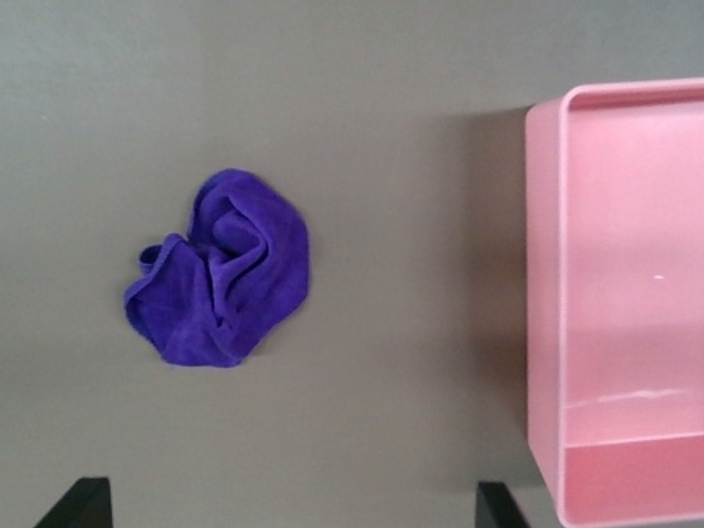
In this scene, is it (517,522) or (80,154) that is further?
(80,154)

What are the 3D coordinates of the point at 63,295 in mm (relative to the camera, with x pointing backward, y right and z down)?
(-504, -238, 26)

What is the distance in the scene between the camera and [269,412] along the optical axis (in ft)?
1.755

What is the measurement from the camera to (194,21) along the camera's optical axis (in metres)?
0.464

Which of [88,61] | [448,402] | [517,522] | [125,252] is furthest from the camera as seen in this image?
[448,402]

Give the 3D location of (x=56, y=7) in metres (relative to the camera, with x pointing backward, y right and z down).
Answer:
(-0.457, -0.220, -0.192)

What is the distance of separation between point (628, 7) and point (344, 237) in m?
0.281

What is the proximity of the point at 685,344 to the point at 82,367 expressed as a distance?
1.694ft

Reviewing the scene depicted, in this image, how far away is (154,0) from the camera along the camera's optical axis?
1.506ft

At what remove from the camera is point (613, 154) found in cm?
49.8

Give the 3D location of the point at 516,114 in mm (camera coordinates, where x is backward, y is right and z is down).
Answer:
(-490, 129, -118)

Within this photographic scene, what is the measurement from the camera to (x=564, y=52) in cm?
48.2

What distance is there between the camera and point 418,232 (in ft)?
1.664

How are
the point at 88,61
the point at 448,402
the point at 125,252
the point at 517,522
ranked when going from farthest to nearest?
the point at 448,402
the point at 125,252
the point at 88,61
the point at 517,522

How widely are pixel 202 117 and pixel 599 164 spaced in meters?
0.317

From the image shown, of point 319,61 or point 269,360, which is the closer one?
point 319,61

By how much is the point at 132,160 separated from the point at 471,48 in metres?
0.278

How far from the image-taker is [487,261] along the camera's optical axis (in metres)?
0.514

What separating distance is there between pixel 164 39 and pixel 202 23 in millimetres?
32

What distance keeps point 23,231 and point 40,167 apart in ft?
0.179

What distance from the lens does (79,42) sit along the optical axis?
463mm

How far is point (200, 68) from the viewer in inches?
18.56

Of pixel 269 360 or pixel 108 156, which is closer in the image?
pixel 108 156
